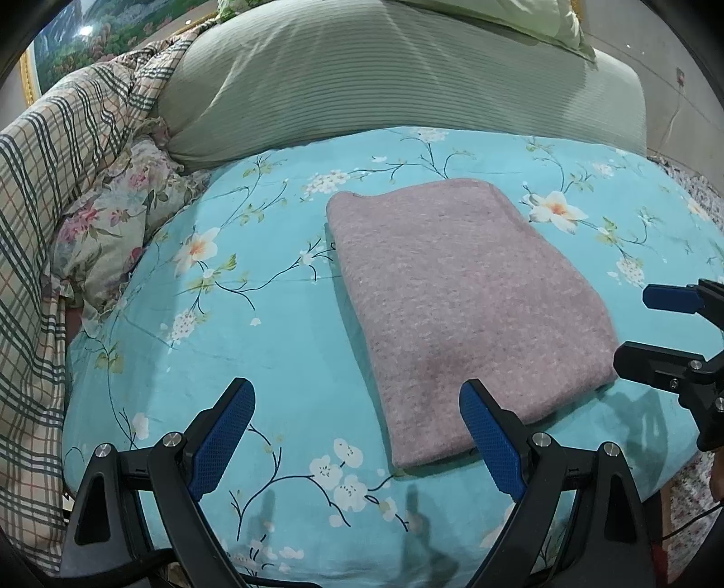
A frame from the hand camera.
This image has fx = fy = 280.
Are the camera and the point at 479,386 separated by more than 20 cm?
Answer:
No
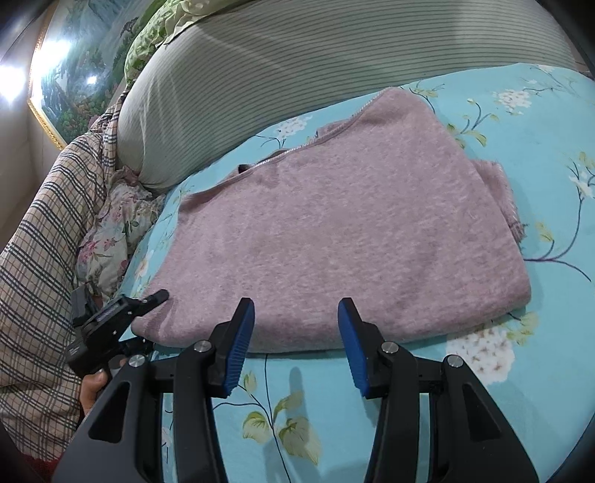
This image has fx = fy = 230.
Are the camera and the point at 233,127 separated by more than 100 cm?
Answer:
No
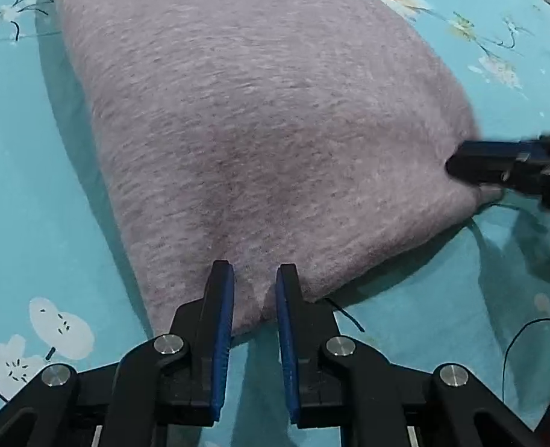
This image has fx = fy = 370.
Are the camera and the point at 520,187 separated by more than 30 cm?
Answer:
No
